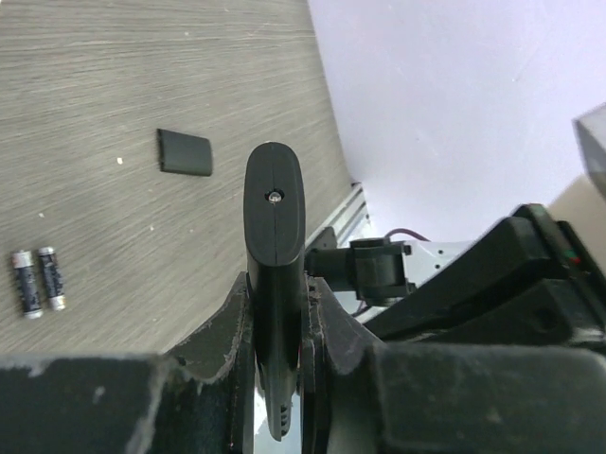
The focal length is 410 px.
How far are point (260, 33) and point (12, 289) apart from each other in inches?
17.75

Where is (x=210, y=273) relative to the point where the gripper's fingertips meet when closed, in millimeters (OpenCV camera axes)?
(-87, 29, 265)

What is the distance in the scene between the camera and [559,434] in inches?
1.18

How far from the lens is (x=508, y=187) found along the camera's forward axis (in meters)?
0.75

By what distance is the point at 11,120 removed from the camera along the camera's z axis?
0.26 meters

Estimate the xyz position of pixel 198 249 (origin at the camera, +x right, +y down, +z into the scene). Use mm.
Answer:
(-103, 22, 400)

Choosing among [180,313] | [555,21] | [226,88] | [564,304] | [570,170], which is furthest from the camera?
[570,170]

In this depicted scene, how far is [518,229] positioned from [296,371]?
103 millimetres

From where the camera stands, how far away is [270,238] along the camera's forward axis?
0.09 m

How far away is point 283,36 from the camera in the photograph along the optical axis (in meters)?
0.62

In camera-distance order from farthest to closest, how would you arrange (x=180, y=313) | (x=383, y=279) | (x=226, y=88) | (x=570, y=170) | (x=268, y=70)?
(x=570, y=170), (x=268, y=70), (x=383, y=279), (x=226, y=88), (x=180, y=313)

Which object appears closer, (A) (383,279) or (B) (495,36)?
(A) (383,279)

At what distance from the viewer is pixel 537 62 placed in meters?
0.66

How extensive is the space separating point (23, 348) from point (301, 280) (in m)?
0.24

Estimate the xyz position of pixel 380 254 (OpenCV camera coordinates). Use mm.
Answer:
(97, 35, 520)

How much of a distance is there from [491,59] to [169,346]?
0.66 metres

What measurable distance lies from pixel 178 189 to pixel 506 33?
0.59 m

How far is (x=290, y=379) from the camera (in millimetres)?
119

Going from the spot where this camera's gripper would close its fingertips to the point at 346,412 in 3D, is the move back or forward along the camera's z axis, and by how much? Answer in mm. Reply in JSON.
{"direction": "back", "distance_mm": 104}

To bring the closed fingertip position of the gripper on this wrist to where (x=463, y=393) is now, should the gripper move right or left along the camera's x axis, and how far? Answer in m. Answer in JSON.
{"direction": "right", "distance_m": 0.019}

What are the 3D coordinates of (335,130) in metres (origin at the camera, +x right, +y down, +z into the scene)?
(0.061, -0.181, 0.773)

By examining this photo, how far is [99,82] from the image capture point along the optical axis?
0.32 m

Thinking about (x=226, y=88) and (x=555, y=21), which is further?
(x=555, y=21)

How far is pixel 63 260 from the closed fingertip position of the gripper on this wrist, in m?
0.20

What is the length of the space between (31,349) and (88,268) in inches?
2.56

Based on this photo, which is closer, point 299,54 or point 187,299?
point 187,299

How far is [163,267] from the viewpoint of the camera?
358 mm
